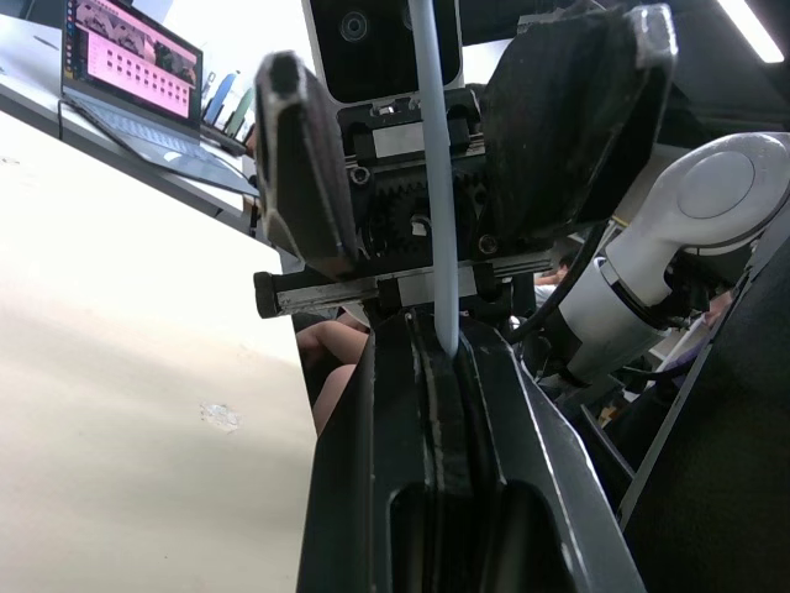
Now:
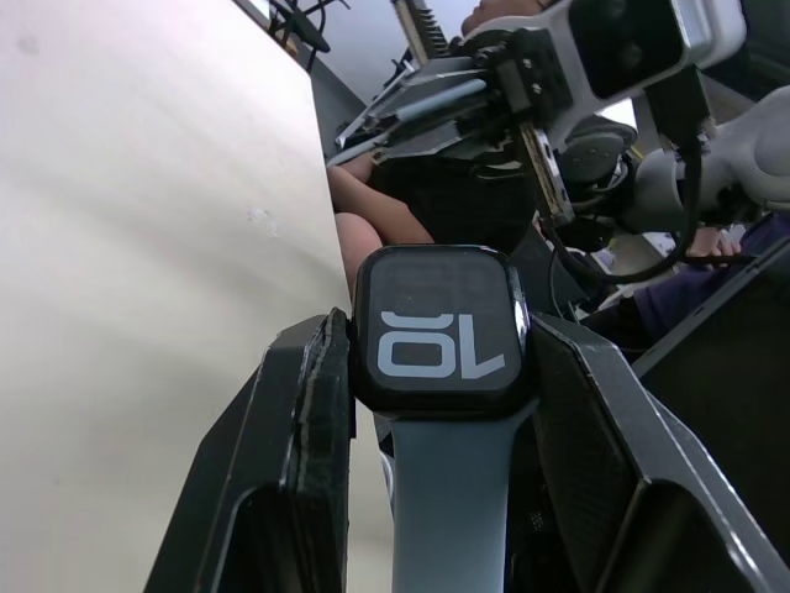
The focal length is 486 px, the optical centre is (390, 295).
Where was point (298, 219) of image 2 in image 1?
[259, 405]
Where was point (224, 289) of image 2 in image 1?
[170, 506]
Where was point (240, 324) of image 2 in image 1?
[187, 540]
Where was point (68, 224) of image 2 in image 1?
out of view
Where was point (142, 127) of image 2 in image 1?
[91, 362]
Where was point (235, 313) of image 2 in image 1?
[181, 529]
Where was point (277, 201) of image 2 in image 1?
[235, 394]
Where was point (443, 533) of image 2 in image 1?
out of view
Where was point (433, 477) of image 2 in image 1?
out of view
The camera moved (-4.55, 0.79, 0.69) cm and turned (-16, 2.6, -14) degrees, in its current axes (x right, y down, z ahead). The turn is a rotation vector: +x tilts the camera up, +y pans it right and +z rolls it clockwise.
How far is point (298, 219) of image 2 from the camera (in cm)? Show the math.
Match in image 1: (259, 405)
Lens distortion: small
With the camera's turn undone = (259, 405) rotated by (16, -2.6, 14) degrees = (231, 232)
Parallax in x = 231 − 298 = -67 px
Pixels from centre = 231 − 390 = -159 px
Depth = (focal length × move right − pixels from centre × move ahead) / parallax = (486 × (-4.55) − (-159) × 0.69) / (-67) = (-2211.3 − (-109.71)) / (-67) = -2101.59 / (-67) = 31.4 cm
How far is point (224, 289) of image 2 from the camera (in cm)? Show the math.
Match in image 1: (170, 506)
Lens distortion: small
With the camera's turn undone = (170, 506) rotated by (16, -2.6, 14) degrees = (131, 305)
Parallax in x = 131 − 224 = -93 px
Pixels from centre = 131 − 390 = -259 px
Depth = (focal length × move right − pixels from centre × move ahead) / parallax = (486 × (-4.55) − (-259) × 0.69) / (-93) = (-2211.3 − (-178.71)) / (-93) = -2032.59 / (-93) = 21.9 cm
